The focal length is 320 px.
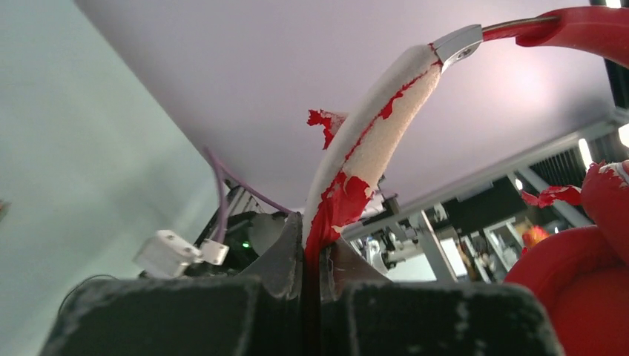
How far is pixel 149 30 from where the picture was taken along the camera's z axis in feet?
2.489

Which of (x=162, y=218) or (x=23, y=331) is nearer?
(x=23, y=331)

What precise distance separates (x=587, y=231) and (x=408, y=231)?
104.7cm

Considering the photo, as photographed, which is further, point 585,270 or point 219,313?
point 585,270

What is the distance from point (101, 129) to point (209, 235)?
0.304 metres

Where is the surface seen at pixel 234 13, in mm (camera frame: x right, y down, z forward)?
(-189, -380, 727)

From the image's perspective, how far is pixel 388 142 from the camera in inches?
3.72

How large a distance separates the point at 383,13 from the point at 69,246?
73.1 centimetres

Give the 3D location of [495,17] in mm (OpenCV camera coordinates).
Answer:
(388, -351, 685)

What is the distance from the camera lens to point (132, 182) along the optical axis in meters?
0.612

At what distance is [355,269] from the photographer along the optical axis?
0.265ft

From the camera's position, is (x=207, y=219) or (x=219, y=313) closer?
(x=219, y=313)

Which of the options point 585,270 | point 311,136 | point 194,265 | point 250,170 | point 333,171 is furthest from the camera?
point 250,170

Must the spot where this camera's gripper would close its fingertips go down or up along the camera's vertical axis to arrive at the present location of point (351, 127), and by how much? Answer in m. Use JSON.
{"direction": "up", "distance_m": 0.033}

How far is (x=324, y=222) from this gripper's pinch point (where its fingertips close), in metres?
0.053

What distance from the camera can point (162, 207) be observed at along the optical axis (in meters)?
0.649

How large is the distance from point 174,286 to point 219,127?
876 millimetres

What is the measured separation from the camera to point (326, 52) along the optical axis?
74.8cm

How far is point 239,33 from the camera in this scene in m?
0.745

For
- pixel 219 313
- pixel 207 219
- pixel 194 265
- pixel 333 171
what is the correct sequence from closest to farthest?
pixel 219 313, pixel 333 171, pixel 194 265, pixel 207 219

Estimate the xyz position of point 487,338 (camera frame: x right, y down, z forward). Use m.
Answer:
(0.016, 0.015, 0.030)

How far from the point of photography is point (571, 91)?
0.729 meters

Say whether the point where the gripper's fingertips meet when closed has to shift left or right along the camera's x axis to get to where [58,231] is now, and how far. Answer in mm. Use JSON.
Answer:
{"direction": "left", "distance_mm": 374}

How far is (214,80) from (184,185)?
0.276 m

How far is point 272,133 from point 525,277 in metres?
0.756

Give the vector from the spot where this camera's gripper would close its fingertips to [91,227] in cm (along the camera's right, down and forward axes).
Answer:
(-35.7, 5.9, 35.5)

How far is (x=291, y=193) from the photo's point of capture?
940 mm
